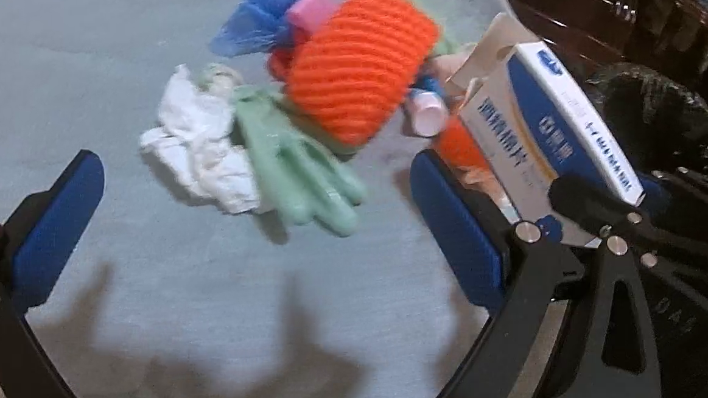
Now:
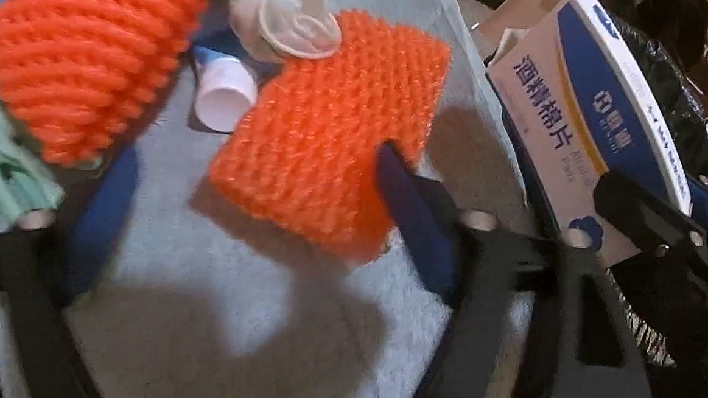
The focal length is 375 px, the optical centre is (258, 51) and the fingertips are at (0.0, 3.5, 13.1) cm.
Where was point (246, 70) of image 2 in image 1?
[439, 101]
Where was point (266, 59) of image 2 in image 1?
[451, 94]
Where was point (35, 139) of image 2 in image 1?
[331, 133]
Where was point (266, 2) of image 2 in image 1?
[455, 61]
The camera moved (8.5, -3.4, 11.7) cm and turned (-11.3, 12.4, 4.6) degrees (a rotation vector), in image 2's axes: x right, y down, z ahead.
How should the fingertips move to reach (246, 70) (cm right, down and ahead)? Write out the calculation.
In image 1: (439, 101)
Lens distortion: too large to triangulate
Estimated depth ~ 17.0 cm
Right of the camera = (x - centre x) * depth / focal length = (246 - 258) * 17.0 / 375 = -0.5 cm
Down from the camera = (y - centre y) * depth / focal length = (70 - 51) * 17.0 / 375 = 0.9 cm
Offset = (right, down, depth) - fingertips = (-0.5, 0.9, 17.0) - (0.0, 3.5, 13.1) = (-0.5, -2.6, 3.9) cm
Between the fingers? no
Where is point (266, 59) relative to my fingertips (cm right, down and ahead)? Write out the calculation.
In image 1: (451, 94)
Lens distortion: too large to triangulate
Estimated depth ~ 16.1 cm
Right of the camera = (x - centre x) * depth / focal length = (266 - 258) * 16.1 / 375 = 0.3 cm
Down from the camera = (y - centre y) * depth / focal length = (59 - 51) * 16.1 / 375 = 0.3 cm
Offset = (right, down, depth) - fingertips = (0.3, 0.3, 16.1) - (0.0, 3.5, 13.1) = (0.3, -3.2, 3.0) cm
Between the fingers? no
